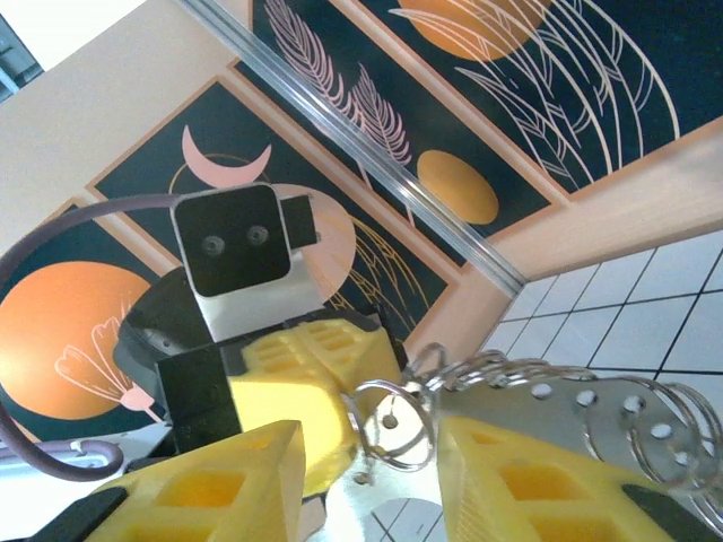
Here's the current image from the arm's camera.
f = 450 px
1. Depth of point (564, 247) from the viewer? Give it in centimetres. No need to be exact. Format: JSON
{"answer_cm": 75}
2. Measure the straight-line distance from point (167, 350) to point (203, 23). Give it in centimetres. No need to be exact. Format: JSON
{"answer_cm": 85}
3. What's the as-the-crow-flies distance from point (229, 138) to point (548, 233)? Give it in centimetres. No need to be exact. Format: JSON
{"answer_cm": 61}
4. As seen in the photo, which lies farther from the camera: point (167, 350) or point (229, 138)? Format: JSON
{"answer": "point (229, 138)"}
